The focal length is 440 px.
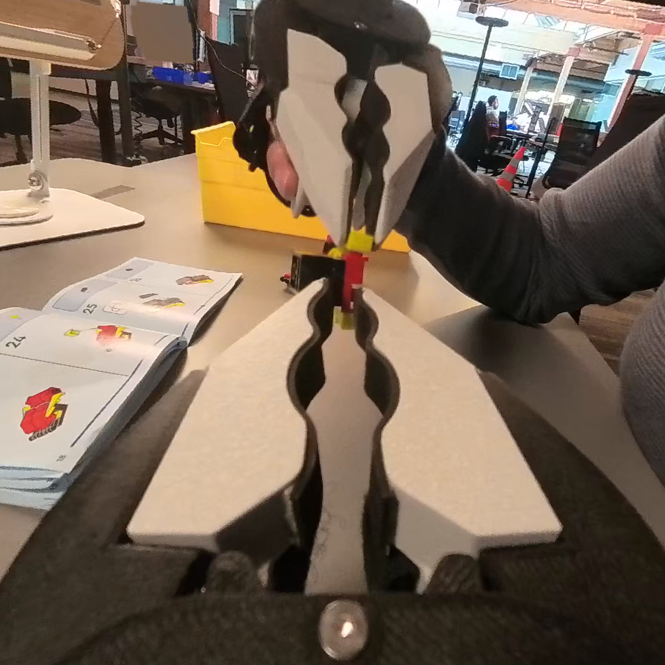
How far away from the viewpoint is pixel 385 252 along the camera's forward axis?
555 millimetres

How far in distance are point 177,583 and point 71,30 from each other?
57.4 cm

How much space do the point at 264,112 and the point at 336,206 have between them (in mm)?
80

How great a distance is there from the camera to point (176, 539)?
64mm

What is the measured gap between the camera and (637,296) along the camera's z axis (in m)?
2.587

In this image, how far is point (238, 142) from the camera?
0.200 meters

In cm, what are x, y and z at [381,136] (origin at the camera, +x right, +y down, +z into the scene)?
(1.9, -7.4, 16.4)

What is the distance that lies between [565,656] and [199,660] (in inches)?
1.58

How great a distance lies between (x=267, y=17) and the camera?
0.600 feet

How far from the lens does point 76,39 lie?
431 mm

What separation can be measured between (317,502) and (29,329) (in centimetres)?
19.4

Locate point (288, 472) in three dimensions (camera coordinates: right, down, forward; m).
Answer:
(-0.007, 0.023, 0.073)

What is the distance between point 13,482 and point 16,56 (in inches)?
16.09

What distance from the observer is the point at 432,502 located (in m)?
0.068

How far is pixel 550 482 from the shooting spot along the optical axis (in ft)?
0.231

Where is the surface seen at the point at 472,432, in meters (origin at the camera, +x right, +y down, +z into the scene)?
(0.026, 0.018, 0.080)

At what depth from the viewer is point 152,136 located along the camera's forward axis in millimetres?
4279
